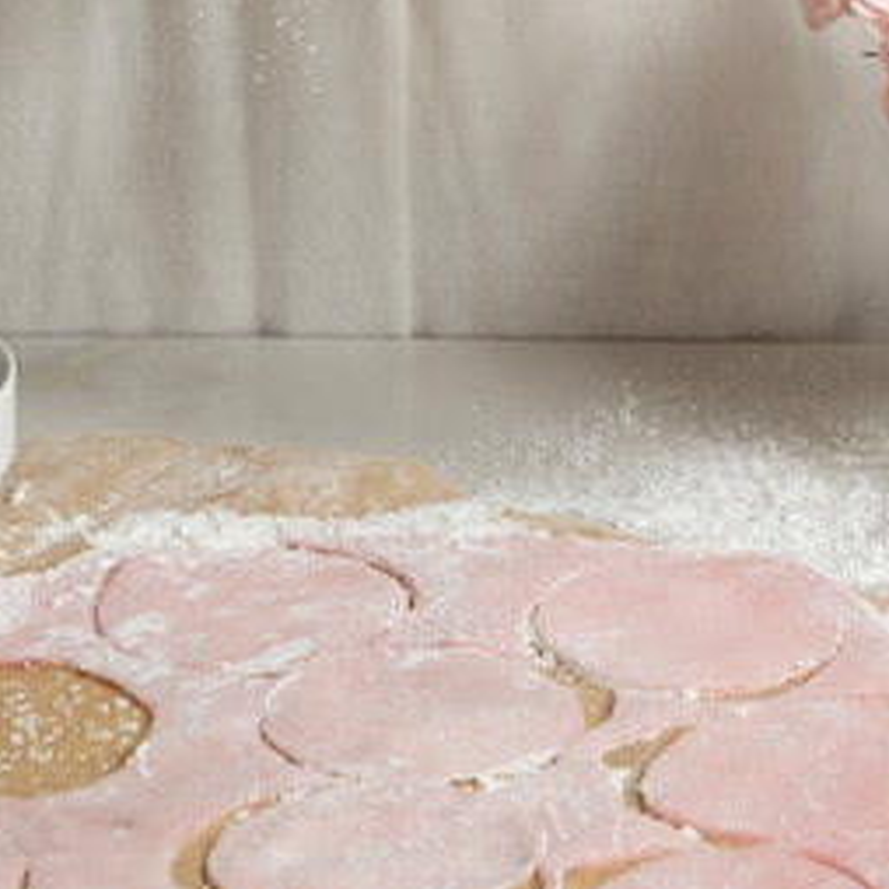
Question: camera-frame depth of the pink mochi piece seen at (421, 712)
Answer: 125.3 centimeters

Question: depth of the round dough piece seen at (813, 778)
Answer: 122.2 centimeters

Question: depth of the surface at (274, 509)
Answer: 138.5 centimeters

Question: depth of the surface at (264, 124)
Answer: 161.1 centimeters

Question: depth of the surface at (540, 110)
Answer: 160.3 centimeters

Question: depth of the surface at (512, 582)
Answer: 132.5 centimeters

